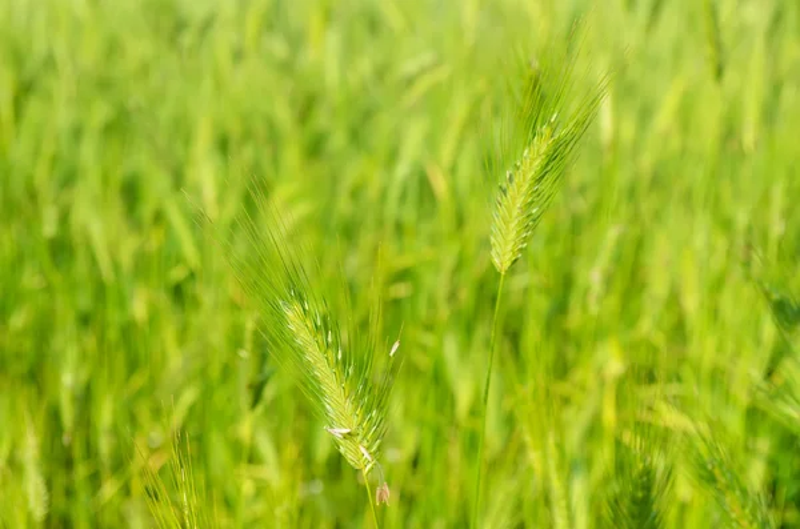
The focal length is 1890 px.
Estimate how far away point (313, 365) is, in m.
0.657
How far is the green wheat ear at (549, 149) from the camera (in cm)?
68.6
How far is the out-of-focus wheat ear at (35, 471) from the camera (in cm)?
80.1
